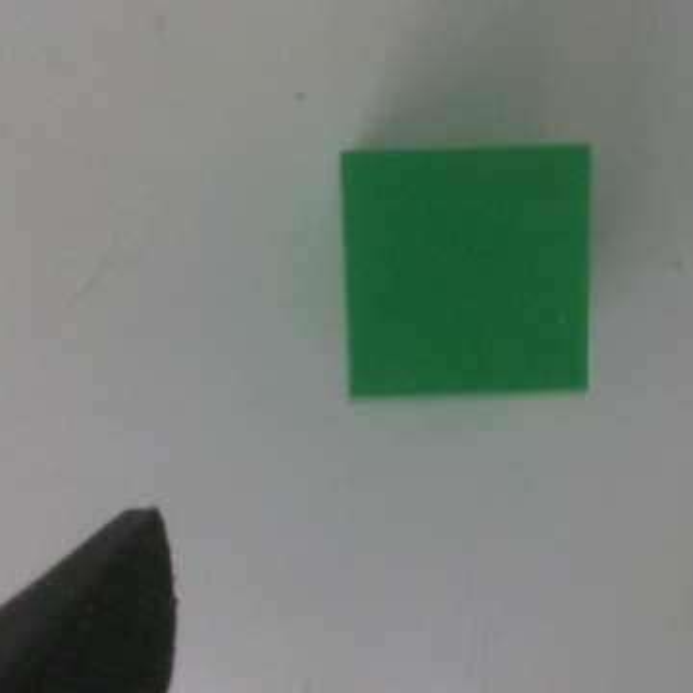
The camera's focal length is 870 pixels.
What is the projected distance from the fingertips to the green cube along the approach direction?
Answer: around 67mm
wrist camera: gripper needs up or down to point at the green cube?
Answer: up
